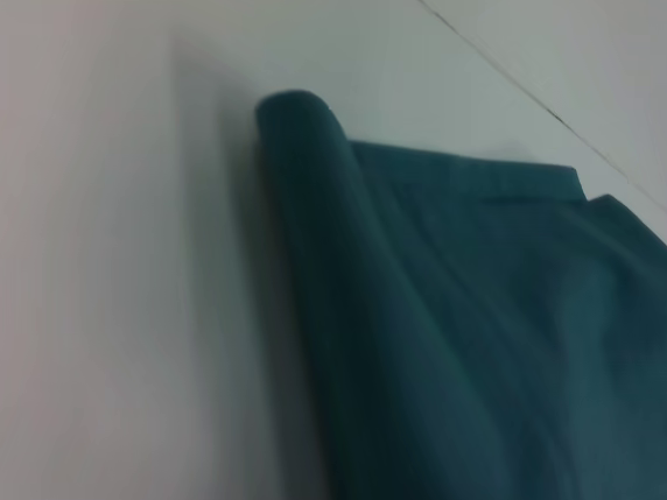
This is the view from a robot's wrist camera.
The spot at <177, 84> appears at a camera distance of 208 mm.
The distance between the lens and the spot at <2, 349> is 152 mm.
In the comparison between the spot at <377, 122> and the spot at <248, 395>, the closer to the camera is the spot at <248, 395>.
